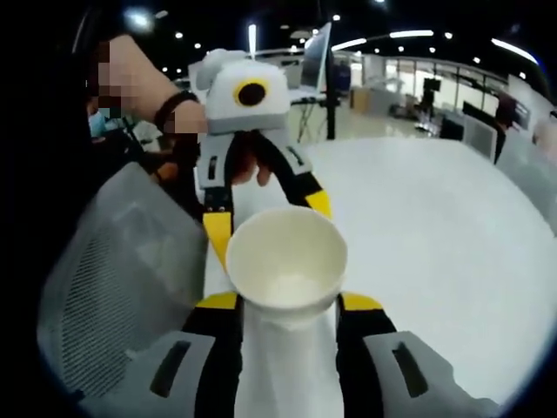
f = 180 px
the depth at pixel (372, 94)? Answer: 385.0 cm.
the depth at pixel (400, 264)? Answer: 21.2 cm.
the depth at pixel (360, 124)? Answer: 375.7 cm.
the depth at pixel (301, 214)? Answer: 13.3 cm.
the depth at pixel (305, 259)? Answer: 13.3 cm.
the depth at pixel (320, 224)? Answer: 12.5 cm.
